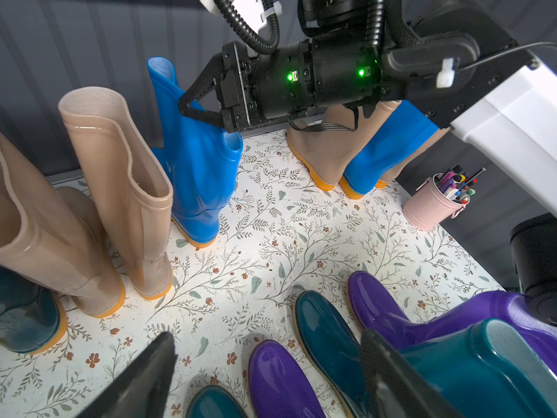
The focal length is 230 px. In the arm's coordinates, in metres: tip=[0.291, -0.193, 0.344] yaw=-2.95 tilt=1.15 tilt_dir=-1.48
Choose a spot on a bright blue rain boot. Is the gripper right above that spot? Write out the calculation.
Bright blue rain boot: at (196, 162)
Where the gripper would land: (218, 386)
Error right in the picture ~ -0.066 m
Error up in the picture ~ 0.209 m
Picture right, in the arm's axes = (cos(yaw), sin(yaw)) = (cos(-2.95), sin(-2.95)) = (-0.982, -0.190)
Picture up, in the arm's axes = (-sin(yaw), cos(yaw)) = (0.190, -0.982)
Move = error right * picture right + error up * picture up = -0.066 * (-0.982, -0.190) + 0.209 * (0.190, -0.982) = (0.105, -0.193) m
Target = tip + move = (0.291, -0.193) + (0.105, -0.193) = (0.396, -0.386) m
Length of the move = sqrt(0.105**2 + (-0.193)**2) = 0.220 m
Lined up (within 0.02 m)? 0.220 >= 0.02, so no
